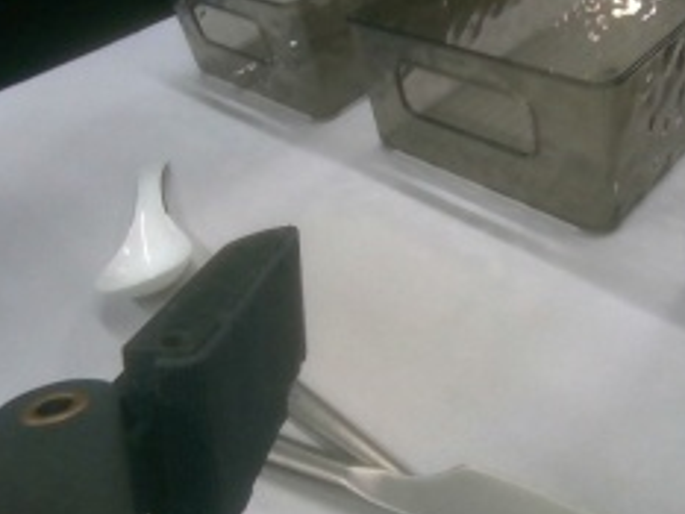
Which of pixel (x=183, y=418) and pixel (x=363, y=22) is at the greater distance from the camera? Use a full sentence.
Comparing pixel (x=363, y=22) and pixel (x=183, y=418), the more distant object is pixel (x=363, y=22).
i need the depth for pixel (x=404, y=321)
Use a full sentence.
Measured from the camera, pixel (x=404, y=321) is 26.5cm away.
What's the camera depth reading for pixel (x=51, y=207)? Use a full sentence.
Pixel (x=51, y=207) is at a depth of 39.5cm.
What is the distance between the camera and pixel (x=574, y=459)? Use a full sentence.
Pixel (x=574, y=459) is at a depth of 20.2cm.
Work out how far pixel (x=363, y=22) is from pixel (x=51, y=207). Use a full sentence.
Going straight from pixel (x=363, y=22) to pixel (x=51, y=207) covers 21.2cm.
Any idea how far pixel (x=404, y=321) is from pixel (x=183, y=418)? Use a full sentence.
The distance of pixel (x=404, y=321) from pixel (x=183, y=418) is about 20.0cm.
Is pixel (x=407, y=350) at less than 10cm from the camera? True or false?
False
